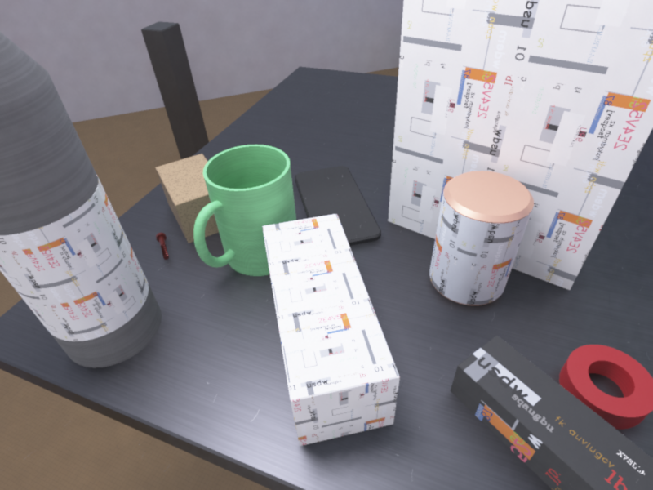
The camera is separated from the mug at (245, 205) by 39.0 centimetres.
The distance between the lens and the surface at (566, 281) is 41.5 centimetres.
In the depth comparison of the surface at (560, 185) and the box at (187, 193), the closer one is the surface at (560, 185).
